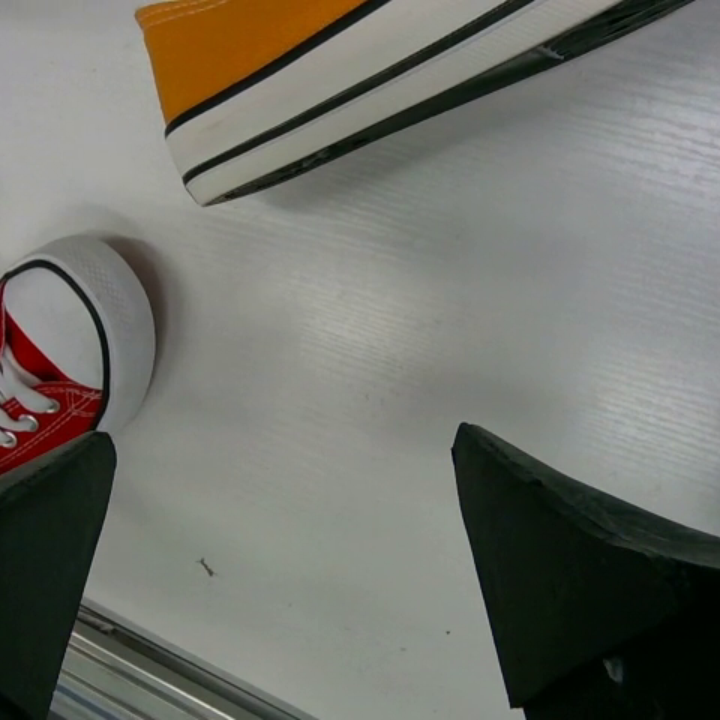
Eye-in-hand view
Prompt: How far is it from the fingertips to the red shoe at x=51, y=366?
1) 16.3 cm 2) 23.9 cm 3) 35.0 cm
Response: 1

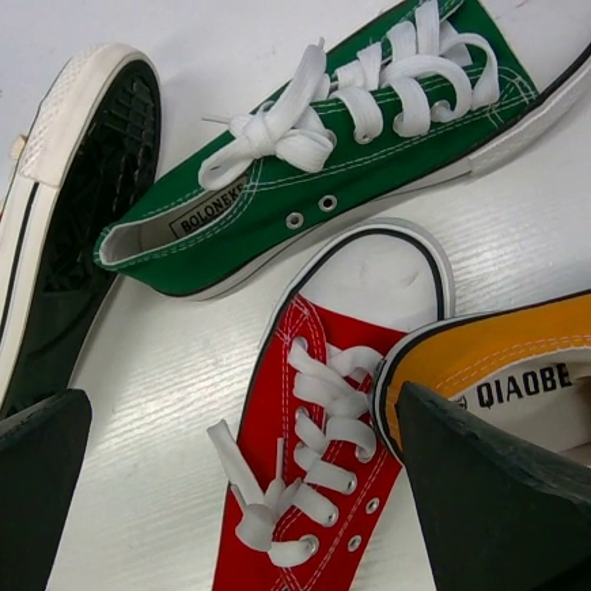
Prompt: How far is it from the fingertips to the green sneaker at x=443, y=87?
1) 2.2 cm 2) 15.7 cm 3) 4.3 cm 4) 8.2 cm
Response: 2

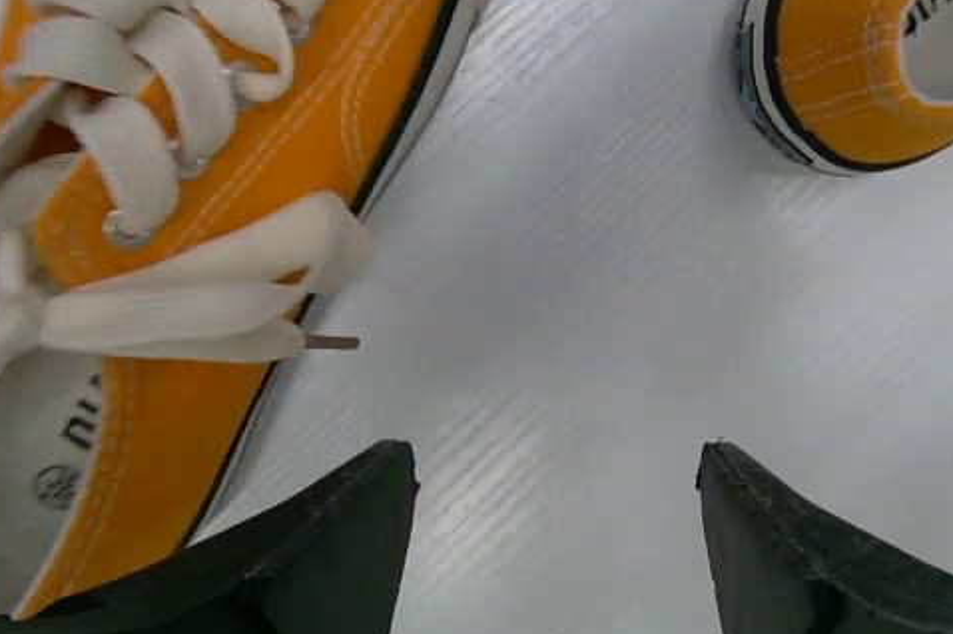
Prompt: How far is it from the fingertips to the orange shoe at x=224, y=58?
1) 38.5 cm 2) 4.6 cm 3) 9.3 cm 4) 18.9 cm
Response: 3

